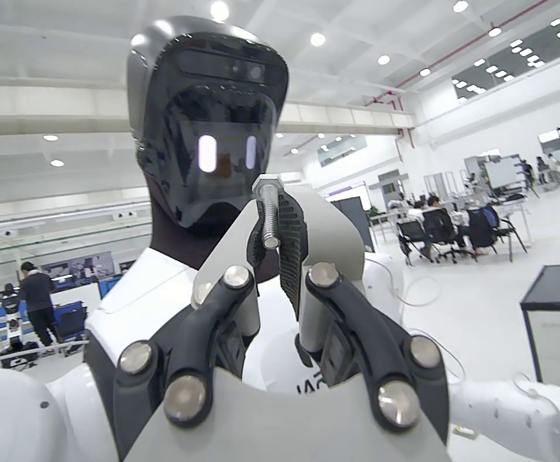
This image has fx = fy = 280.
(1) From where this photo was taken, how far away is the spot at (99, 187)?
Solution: 6.42 m
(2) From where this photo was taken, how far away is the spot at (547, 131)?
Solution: 5.22 m
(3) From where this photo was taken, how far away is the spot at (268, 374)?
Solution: 0.25 m
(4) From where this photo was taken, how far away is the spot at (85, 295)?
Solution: 4.91 m
